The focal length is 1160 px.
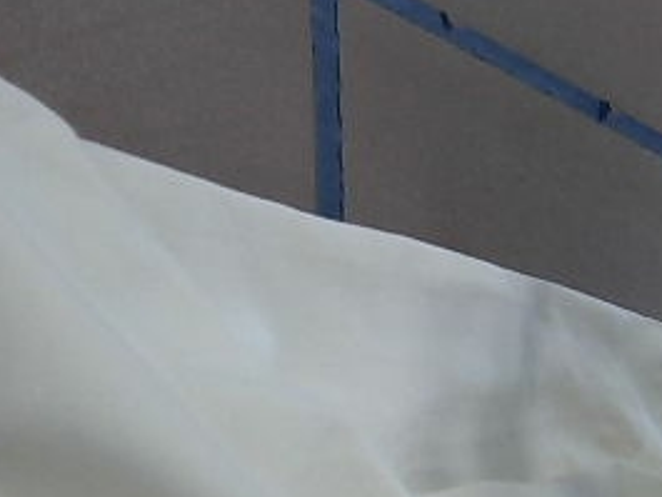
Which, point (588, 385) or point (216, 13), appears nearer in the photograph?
point (216, 13)

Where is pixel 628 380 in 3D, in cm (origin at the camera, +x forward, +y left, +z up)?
(34.9, -9.1, -4.0)

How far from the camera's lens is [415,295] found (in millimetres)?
298

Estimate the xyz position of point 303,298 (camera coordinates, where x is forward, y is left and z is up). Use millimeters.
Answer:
(271, 6, -12)

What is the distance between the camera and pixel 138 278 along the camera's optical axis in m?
0.22

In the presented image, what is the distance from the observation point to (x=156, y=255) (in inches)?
8.79

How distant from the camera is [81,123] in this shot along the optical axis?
0.27 m

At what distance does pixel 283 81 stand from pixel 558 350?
107 mm

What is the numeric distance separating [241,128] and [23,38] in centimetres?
5.8

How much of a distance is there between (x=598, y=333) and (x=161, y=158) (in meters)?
0.15

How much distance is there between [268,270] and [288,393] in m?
0.03

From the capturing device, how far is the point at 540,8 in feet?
1.36

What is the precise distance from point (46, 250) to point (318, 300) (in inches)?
3.99

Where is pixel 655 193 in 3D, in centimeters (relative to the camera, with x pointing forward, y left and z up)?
(42.1, -11.7, 2.0)

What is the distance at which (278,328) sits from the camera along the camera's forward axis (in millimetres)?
262

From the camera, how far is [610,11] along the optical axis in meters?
0.45

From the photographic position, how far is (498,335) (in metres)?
0.31

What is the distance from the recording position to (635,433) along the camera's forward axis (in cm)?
34.0

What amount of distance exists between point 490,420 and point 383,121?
3.60 inches

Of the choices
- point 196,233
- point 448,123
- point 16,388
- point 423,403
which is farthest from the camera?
point 448,123

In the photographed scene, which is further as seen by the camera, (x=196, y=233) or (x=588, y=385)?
(x=588, y=385)

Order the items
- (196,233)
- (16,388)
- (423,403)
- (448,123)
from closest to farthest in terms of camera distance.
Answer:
(16,388)
(196,233)
(423,403)
(448,123)
